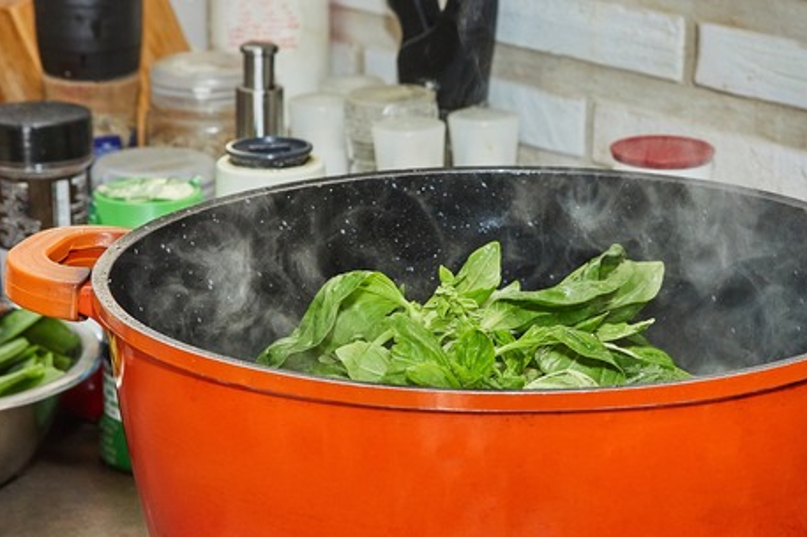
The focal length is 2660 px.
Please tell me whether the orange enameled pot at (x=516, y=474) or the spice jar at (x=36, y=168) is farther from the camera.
the spice jar
